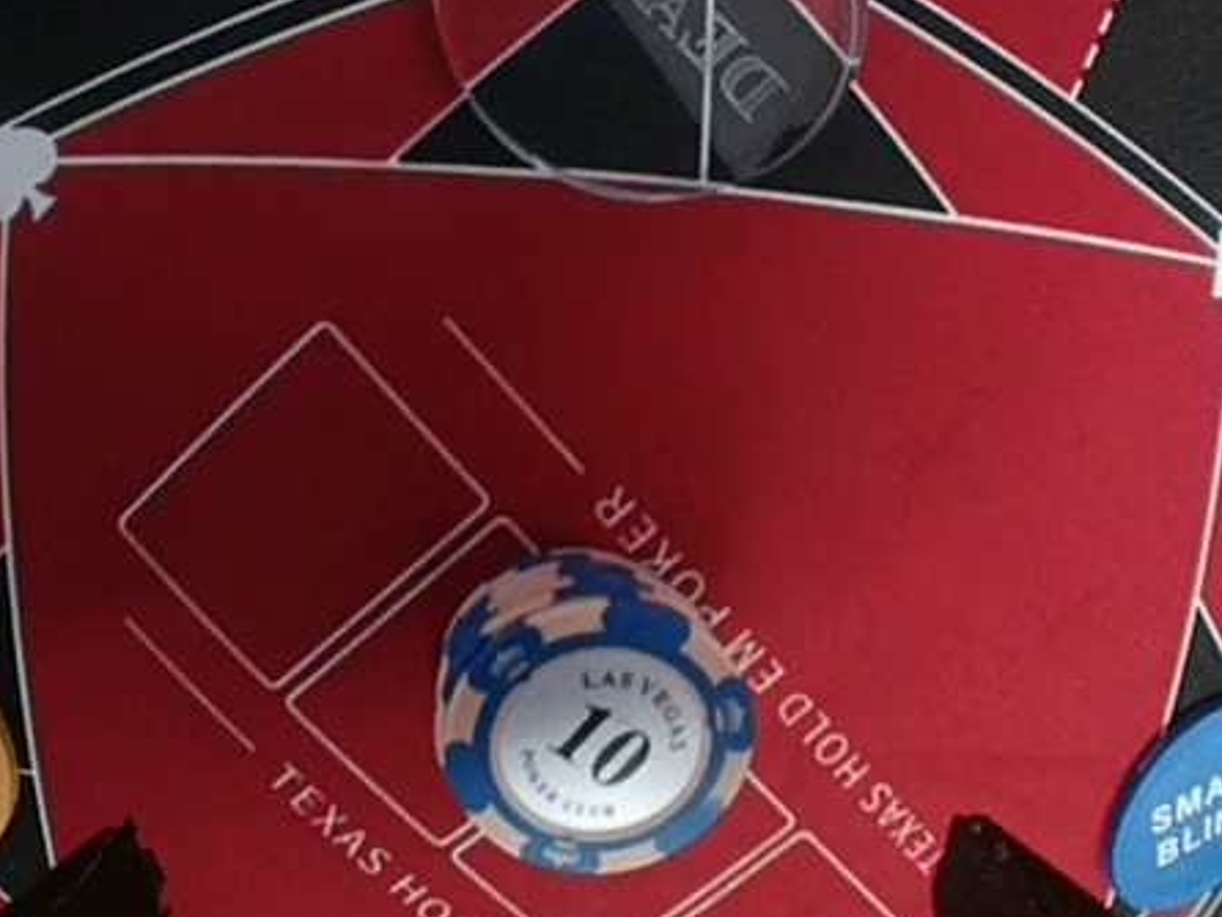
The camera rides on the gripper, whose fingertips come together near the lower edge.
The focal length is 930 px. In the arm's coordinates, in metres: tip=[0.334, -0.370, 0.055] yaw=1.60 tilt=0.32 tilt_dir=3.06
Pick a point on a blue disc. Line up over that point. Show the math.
Blue disc: pixel (1198, 805)
Going straight down, the gripper lands at: (539, 801)
Offset right in the image ≈ 0.130 m
Offset up in the image ≈ -0.033 m
Image right, in the arm's axes = (cos(yaw), sin(yaw)) = (cos(1.60), sin(1.60)) = (-0.029, 1.000)
Image up, in the arm's axes = (-sin(yaw), cos(yaw)) = (-1.000, -0.029)
Move = offset right × image right + offset up × image up = 0.130 × (-0.029, 1.000) + (-0.033) × (-1.000, -0.029) = (0.029, 0.131) m
New position = tip + move = (0.334, -0.370) + (0.029, 0.131) = (0.363, -0.239) m
Length of the move = √(0.029² + 0.131²) = 0.134 m
Lined up before moving (within 0.02 m)? 0.134 ≥ 0.02, so no
